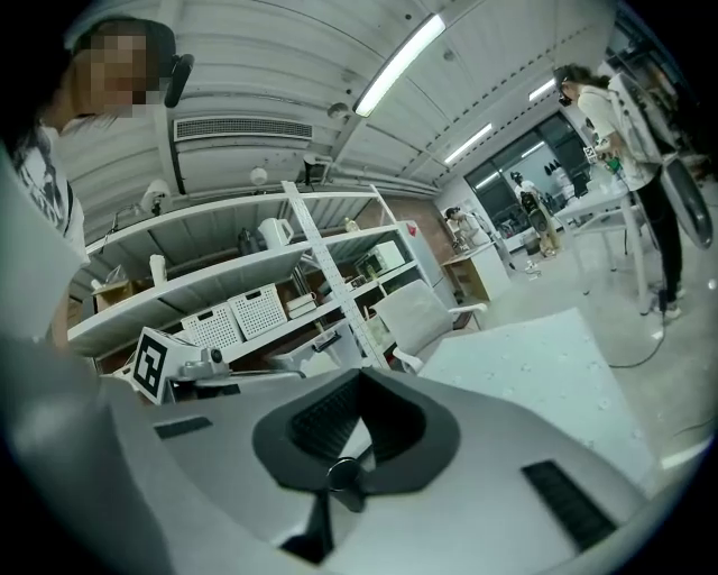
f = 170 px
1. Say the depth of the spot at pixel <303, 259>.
Roughly 122.7 cm
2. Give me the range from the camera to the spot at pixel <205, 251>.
Roughly 107.7 cm
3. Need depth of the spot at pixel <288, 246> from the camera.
Roughly 97.3 cm
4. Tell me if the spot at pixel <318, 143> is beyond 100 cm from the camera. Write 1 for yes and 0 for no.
1
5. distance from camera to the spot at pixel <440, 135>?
Roughly 240.1 cm
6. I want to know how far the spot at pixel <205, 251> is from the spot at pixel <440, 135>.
Roughly 400.5 cm
